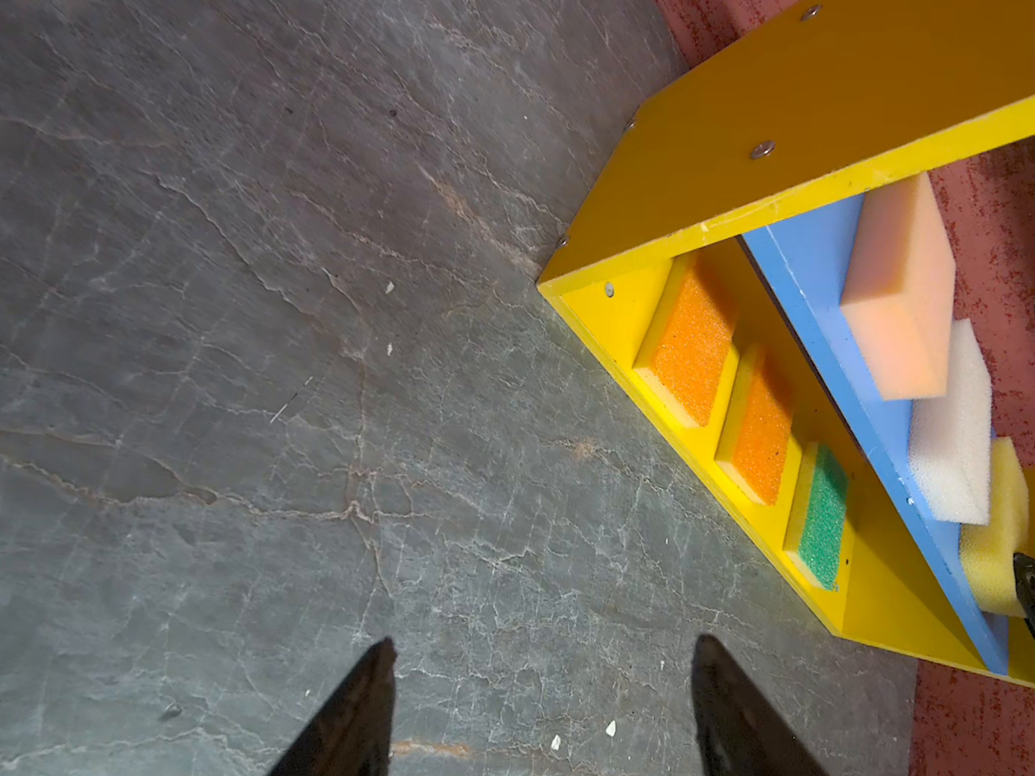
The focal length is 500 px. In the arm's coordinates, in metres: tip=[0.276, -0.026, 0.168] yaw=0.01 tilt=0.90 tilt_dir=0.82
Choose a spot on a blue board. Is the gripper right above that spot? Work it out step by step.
Blue board: at (799, 250)
Going straight down, the gripper lands at: (290, 552)
Gap right in the picture ≈ 0.172 m
Gap up in the picture ≈ 0.124 m
Picture right, in the arm's axes = (cos(yaw), sin(yaw)) = (cos(0.01), sin(0.01)) = (1.000, 0.010)
Picture up, in the arm's axes = (-sin(yaw), cos(yaw)) = (-0.010, 1.000)
Move = gap right * picture right + gap up * picture up = 0.172 * (1.000, 0.010) + 0.124 * (-0.010, 1.000) = (0.171, 0.126) m
New position = tip + move = (0.276, -0.026) + (0.171, 0.126) = (0.447, 0.100) m
Distance to move = sqrt(0.171^2 + 0.126^2) = 0.212 m
Lined up (within 0.02 m)? 0.212 >= 0.02, so no
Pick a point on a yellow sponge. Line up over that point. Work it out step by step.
Yellow sponge: at (989, 542)
Going straight down, the gripper lands at: (290, 552)
Gap right in the picture ≈ 0.434 m
Gap up in the picture ≈ -0.025 m
Picture right, in the arm's axes = (cos(yaw), sin(yaw)) = (cos(0.01), sin(0.01)) = (1.000, 0.010)
Picture up, in the arm's axes = (-sin(yaw), cos(yaw)) = (-0.010, 1.000)
Move = gap right * picture right + gap up * picture up = 0.434 * (1.000, 0.010) + (-0.025) * (-0.010, 1.000) = (0.434, -0.021) m
New position = tip + move = (0.276, -0.026) + (0.434, -0.021) = (0.710, -0.047) m
Distance to move = sqrt(0.434^2 + (-0.021)^2) = 0.435 m
Lined up before moving (within 0.02 m)? 0.435 >= 0.02, so no
